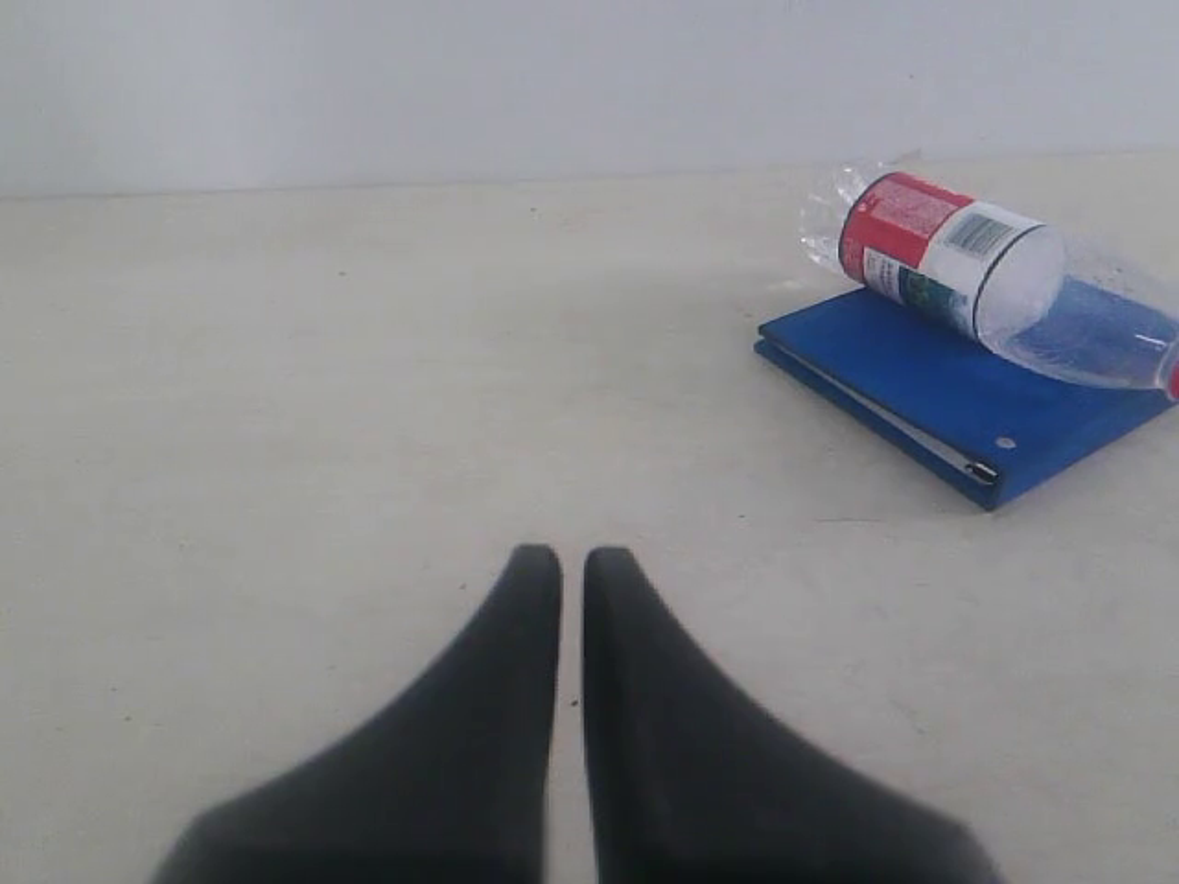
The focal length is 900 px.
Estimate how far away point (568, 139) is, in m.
0.644
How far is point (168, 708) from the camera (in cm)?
28.9
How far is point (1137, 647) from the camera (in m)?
0.317
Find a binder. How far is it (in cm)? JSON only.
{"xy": [922, 378], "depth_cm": 41.0}
